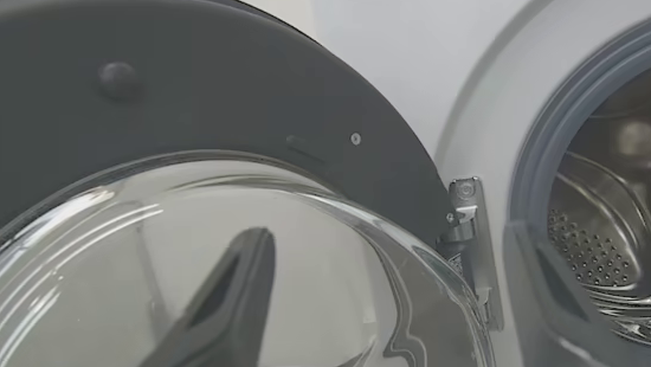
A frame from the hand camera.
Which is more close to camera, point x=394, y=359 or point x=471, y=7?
Point x=394, y=359 is in front.
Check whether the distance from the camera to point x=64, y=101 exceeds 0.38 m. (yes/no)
No
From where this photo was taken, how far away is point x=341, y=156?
Roughly 0.361 m from the viewpoint.
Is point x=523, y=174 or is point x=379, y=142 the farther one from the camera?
Point x=523, y=174 is deeper.
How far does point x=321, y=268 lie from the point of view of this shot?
0.323 m, roughly.
